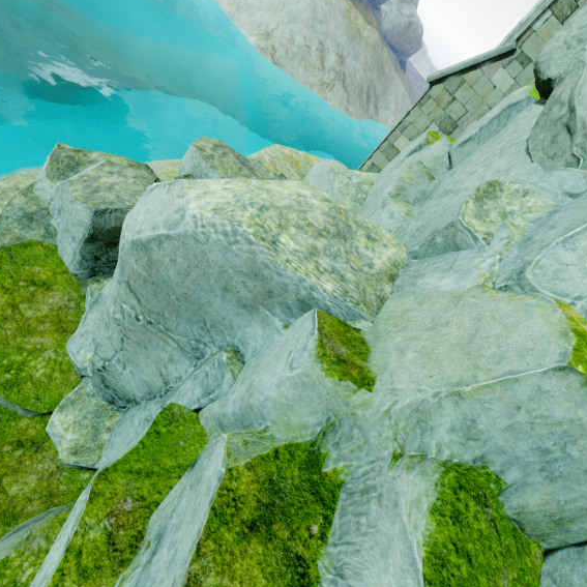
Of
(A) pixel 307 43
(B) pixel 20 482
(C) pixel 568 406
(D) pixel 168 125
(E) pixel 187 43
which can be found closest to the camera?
(C) pixel 568 406

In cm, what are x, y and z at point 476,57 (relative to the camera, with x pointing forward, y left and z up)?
(895, -493, 633)

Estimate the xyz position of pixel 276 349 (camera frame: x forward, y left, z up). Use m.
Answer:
(3.29, 0.16, -0.56)

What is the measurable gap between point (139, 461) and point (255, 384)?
1361mm

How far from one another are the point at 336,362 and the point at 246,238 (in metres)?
1.40

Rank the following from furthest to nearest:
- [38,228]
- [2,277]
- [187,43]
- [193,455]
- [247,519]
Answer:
[187,43], [38,228], [2,277], [193,455], [247,519]

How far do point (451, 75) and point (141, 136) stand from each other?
551 inches

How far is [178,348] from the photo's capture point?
4251 mm

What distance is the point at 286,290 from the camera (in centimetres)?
326

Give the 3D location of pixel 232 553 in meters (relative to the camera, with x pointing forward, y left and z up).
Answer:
(2.12, 0.40, -1.69)

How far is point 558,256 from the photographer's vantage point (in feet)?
8.92

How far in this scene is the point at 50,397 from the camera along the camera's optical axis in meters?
5.65

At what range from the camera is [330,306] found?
330 cm

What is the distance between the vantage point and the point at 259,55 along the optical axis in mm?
29393

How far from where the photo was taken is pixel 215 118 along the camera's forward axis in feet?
69.8

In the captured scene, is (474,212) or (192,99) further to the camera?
(192,99)

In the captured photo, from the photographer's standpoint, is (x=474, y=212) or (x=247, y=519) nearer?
(x=247, y=519)

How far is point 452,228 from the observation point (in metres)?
3.46

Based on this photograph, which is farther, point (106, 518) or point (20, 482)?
point (20, 482)

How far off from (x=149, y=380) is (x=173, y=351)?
0.91 m

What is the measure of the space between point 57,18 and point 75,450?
29965mm

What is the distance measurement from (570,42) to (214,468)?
7351 mm

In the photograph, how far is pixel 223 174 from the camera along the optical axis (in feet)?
29.9
